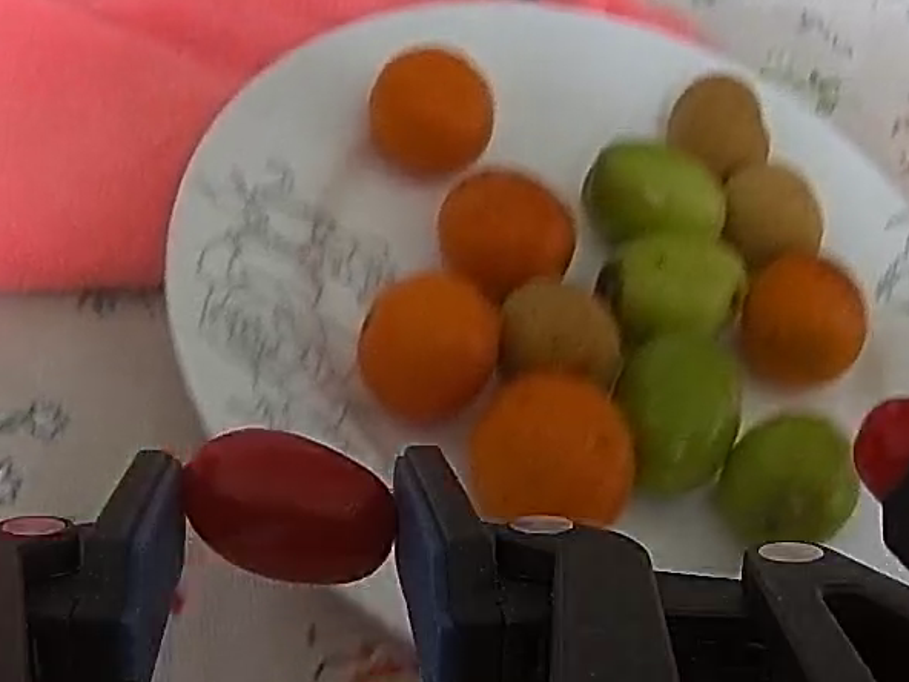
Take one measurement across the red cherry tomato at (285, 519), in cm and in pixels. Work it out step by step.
True size ≈ 1.8 cm
Edge pixels: (274, 579), (302, 437)
Size in pixels = √((302 - 274)² + (579 - 437)²) = 145 px
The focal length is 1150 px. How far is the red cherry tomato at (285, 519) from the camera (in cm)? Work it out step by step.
Distance from the camera = focal length × true size / size in pixels = 1150 × 1.8 / 145 = 14.3 cm
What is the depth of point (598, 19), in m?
0.326
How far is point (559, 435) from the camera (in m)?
0.208
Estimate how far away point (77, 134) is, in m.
0.270
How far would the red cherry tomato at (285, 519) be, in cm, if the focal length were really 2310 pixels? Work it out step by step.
Distance from the camera = focal length × true size / size in pixels = 2310 × 1.8 / 145 = 28.7 cm
